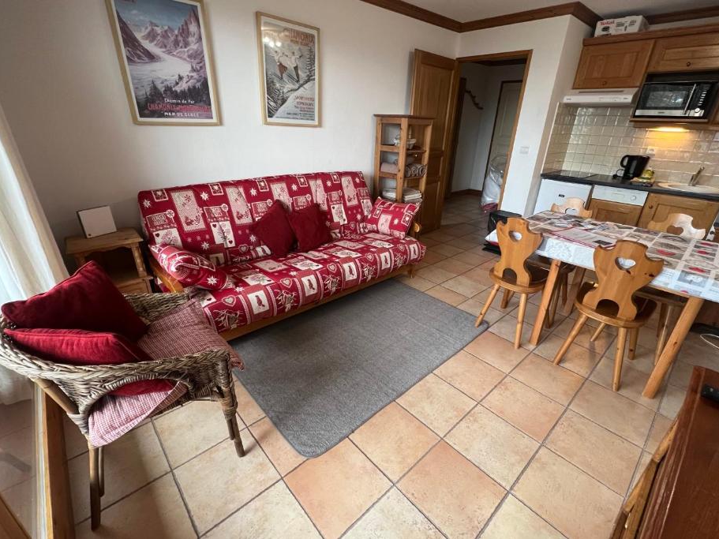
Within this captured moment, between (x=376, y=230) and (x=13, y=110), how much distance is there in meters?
2.45

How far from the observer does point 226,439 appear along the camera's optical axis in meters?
1.53

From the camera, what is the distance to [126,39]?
1.98 m

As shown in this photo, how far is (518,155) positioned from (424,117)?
4.09 ft

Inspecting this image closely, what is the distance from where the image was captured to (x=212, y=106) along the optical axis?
7.82 feet

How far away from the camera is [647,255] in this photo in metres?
1.66

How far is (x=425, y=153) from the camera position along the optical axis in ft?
11.8

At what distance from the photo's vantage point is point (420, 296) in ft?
9.24

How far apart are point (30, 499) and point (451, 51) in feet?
15.6

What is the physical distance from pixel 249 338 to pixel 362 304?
894 mm

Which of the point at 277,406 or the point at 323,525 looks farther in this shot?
the point at 277,406

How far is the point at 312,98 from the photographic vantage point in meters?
2.87

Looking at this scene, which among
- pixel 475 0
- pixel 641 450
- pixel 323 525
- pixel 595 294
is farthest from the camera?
pixel 475 0

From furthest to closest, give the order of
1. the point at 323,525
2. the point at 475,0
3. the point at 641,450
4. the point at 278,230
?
the point at 475,0
the point at 278,230
the point at 641,450
the point at 323,525

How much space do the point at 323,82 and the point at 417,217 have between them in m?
1.78

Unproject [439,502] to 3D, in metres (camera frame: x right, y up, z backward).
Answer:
(0.31, -0.91, -1.29)

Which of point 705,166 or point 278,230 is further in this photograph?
point 705,166

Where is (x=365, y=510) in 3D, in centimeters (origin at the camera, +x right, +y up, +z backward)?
(3, -92, -126)

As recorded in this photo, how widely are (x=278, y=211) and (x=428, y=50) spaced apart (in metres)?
2.59

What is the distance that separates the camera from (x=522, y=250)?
1.95m

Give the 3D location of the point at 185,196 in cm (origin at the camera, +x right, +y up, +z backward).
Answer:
(-118, 50, -229)

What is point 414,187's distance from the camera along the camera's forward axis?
12.4 ft

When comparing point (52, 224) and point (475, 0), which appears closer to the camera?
point (52, 224)
